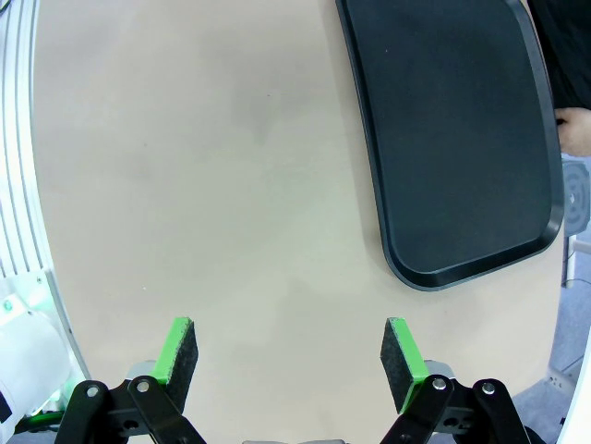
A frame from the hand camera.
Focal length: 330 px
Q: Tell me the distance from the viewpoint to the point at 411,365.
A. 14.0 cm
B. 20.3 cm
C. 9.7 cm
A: C
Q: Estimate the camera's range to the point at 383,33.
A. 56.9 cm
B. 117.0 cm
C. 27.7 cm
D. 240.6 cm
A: C
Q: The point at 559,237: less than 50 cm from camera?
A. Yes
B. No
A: A
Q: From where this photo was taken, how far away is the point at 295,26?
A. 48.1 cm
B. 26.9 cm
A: B
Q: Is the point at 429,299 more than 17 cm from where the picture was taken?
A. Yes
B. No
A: A
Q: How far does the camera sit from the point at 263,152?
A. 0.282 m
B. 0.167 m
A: A
